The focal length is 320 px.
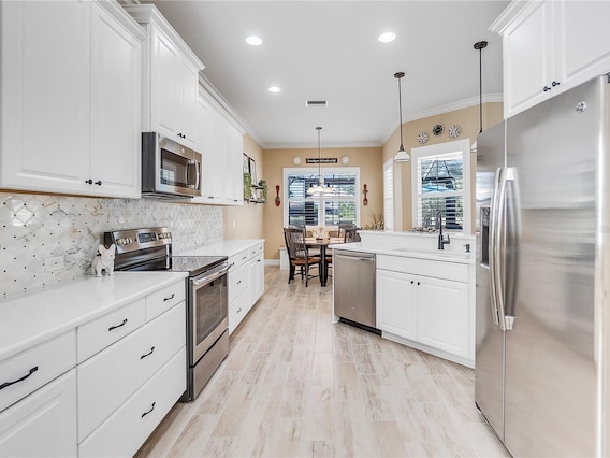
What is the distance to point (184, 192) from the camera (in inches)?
97.2

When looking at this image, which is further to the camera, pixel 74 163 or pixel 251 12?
pixel 251 12

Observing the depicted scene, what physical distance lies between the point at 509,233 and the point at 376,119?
4.64 m

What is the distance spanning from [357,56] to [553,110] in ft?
8.08

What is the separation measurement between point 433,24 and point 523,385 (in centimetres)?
283

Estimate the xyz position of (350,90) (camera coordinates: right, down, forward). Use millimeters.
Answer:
(616, -1881, 4348)

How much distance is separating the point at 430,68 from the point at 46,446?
173 inches

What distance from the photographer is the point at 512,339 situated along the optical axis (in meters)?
1.61

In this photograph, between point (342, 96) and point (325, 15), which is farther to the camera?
point (342, 96)

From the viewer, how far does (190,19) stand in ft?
8.68

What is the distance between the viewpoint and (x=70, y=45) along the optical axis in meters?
1.49

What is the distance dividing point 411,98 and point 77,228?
451 cm

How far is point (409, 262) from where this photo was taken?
3.00m

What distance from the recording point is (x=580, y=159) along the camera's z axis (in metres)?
1.21

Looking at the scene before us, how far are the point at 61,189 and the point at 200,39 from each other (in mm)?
2207

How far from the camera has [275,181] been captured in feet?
25.4

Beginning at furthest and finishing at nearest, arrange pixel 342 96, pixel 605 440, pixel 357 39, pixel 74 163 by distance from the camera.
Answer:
pixel 342 96, pixel 357 39, pixel 74 163, pixel 605 440

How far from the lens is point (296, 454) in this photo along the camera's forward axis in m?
1.69

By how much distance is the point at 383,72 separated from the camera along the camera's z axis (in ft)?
12.4

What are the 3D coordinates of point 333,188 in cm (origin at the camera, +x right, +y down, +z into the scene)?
(68, -98, 774)

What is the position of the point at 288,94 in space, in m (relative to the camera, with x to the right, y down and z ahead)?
(-0.24, -1.88, 4.42)

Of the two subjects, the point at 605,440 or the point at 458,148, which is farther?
the point at 458,148

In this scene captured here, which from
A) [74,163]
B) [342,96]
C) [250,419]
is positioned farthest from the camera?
[342,96]
